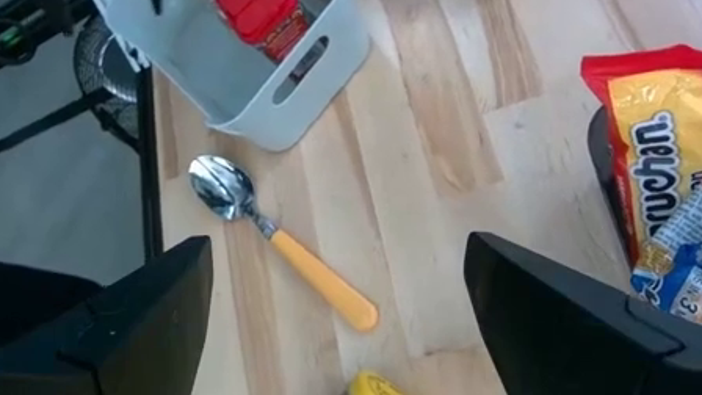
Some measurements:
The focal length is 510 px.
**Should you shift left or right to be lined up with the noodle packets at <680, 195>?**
right

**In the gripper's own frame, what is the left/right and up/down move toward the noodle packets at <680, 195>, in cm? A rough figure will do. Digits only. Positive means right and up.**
15, -3

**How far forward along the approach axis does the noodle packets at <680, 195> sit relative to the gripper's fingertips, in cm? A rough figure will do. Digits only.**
11

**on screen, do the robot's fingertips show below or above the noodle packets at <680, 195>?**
below

